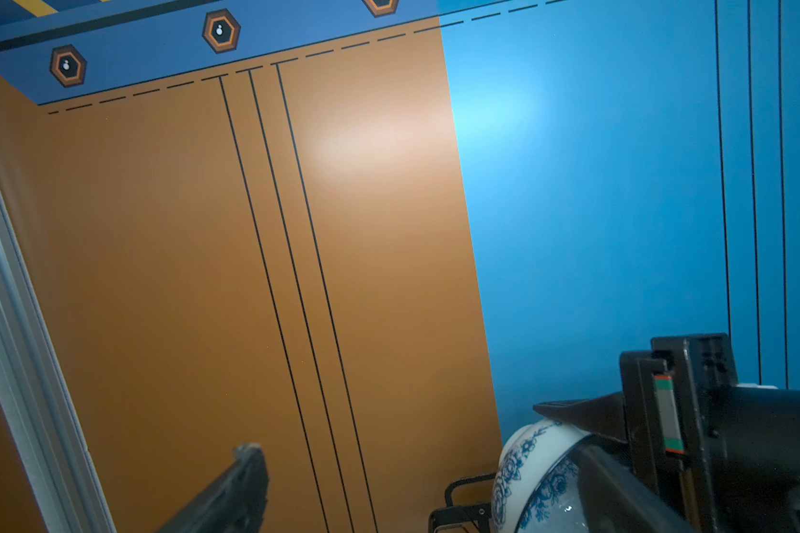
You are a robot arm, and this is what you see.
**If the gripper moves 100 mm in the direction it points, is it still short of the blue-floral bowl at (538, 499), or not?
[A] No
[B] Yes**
A

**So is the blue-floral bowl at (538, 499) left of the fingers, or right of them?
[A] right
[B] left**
A

